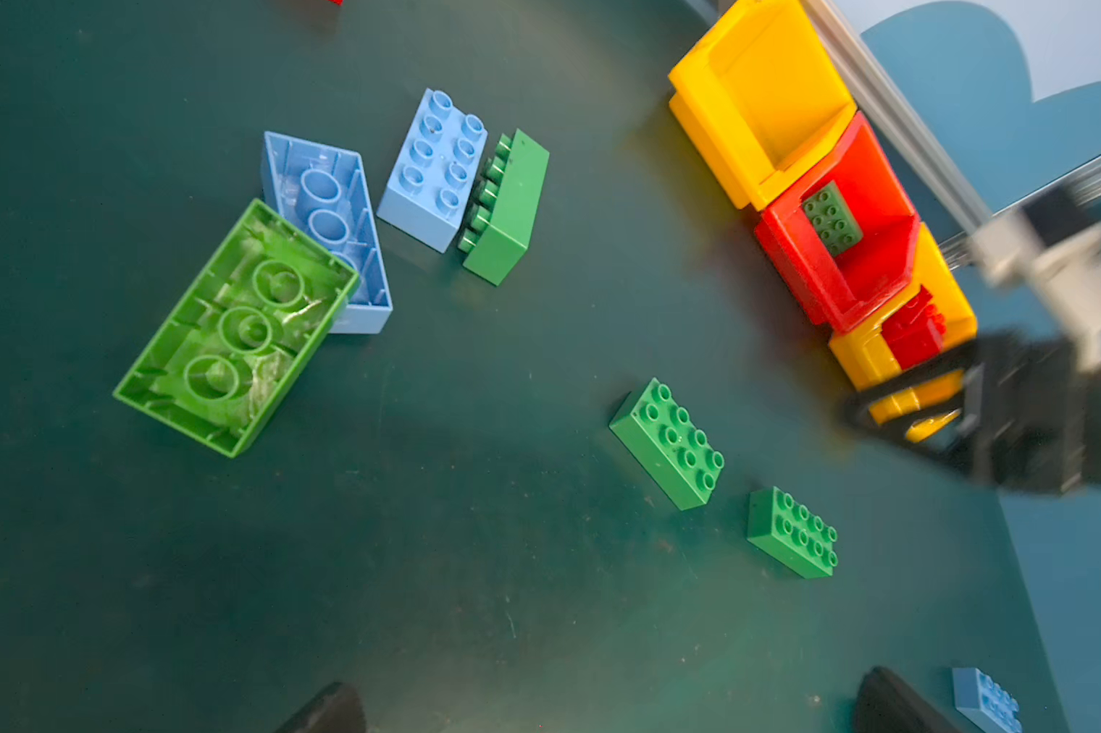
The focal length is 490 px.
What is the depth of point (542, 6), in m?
0.328
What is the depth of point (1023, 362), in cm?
21.6
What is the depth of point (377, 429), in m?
0.187
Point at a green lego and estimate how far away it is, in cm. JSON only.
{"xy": [214, 373], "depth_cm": 14.2}
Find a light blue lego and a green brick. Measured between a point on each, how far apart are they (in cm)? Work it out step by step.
Light blue lego: at (421, 205), depth ≈ 20.5 cm
Green brick: at (788, 530), depth ≈ 29.6 cm
Offset in the image plane ≈ 24.0 cm
Depth offset = 29.6 - 20.5 = 9.1 cm
Straight-line distance = √(offset in the image plane² + depth offset²) = √(24.0² + 9.1²) = 25.7 cm
